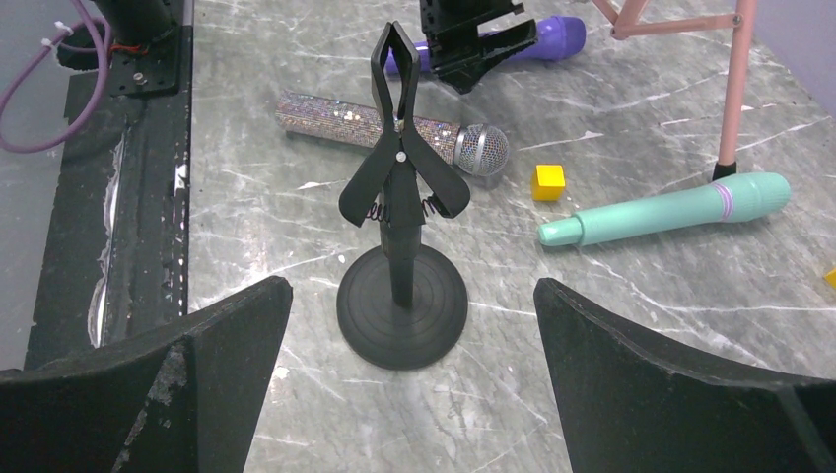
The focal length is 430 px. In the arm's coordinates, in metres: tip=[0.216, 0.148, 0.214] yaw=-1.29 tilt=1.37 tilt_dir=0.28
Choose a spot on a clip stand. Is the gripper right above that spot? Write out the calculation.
Clip stand: at (401, 295)
Spot straight below the gripper: (410, 387)
Error right in the picture ~ -0.008 m
Error up in the picture ~ 0.062 m
Picture right, in the arm's axes = (cos(yaw), sin(yaw)) = (cos(-1.29), sin(-1.29)) = (0.277, -0.961)
Picture up, in the arm's axes = (-sin(yaw), cos(yaw)) = (0.961, 0.277)
Move = error right * picture right + error up * picture up = -0.008 * (0.277, -0.961) + 0.062 * (0.961, 0.277) = (0.057, 0.025) m
Target = tip + move = (0.216, 0.148) + (0.057, 0.025) = (0.273, 0.173) m
Distance to move = sqrt(0.057**2 + 0.025**2) = 0.062 m
Lined up (within 0.02 m)? 0.062 >= 0.02, so no
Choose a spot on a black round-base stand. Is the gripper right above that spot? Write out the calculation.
Black round-base stand: at (401, 339)
Spot straight below the gripper: (410, 387)
Error right in the picture ~ -0.008 m
Error up in the picture ~ 0.036 m
Picture right, in the arm's axes = (cos(yaw), sin(yaw)) = (cos(-1.29), sin(-1.29)) = (0.277, -0.961)
Picture up, in the arm's axes = (-sin(yaw), cos(yaw)) = (0.961, 0.277)
Move = error right * picture right + error up * picture up = -0.008 * (0.277, -0.961) + 0.036 * (0.961, 0.277) = (0.032, 0.018) m
Target = tip + move = (0.216, 0.148) + (0.032, 0.018) = (0.248, 0.166) m
Distance to move = sqrt(0.032**2 + 0.018**2) = 0.037 m
Lined up (within 0.02 m)? 0.037 >= 0.02, so no
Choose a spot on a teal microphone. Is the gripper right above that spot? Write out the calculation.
Teal microphone: at (744, 196)
Spot straight below the gripper: (410, 387)
Error right in the picture ~ 0.298 m
Error up in the picture ~ 0.161 m
Picture right, in the arm's axes = (cos(yaw), sin(yaw)) = (cos(-1.29), sin(-1.29)) = (0.277, -0.961)
Picture up, in the arm's axes = (-sin(yaw), cos(yaw)) = (0.961, 0.277)
Move = error right * picture right + error up * picture up = 0.298 * (0.277, -0.961) + 0.161 * (0.961, 0.277) = (0.237, -0.242) m
Target = tip + move = (0.216, 0.148) + (0.237, -0.242) = (0.453, -0.094) m
Distance to move = sqrt(0.237**2 + (-0.242)**2) = 0.339 m
Lined up (within 0.02 m)? 0.339 >= 0.02, so no
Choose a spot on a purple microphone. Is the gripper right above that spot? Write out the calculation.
Purple microphone: at (561, 30)
Spot straight below the gripper: (410, 387)
Error right in the picture ~ 0.160 m
Error up in the picture ~ 0.374 m
Picture right, in the arm's axes = (cos(yaw), sin(yaw)) = (cos(-1.29), sin(-1.29)) = (0.277, -0.961)
Picture up, in the arm's axes = (-sin(yaw), cos(yaw)) = (0.961, 0.277)
Move = error right * picture right + error up * picture up = 0.160 * (0.277, -0.961) + 0.374 * (0.961, 0.277) = (0.404, -0.050) m
Target = tip + move = (0.216, 0.148) + (0.404, -0.050) = (0.620, 0.098) m
Distance to move = sqrt(0.404**2 + (-0.050)**2) = 0.407 m
Lined up (within 0.02 m)? 0.407 >= 0.02, so no
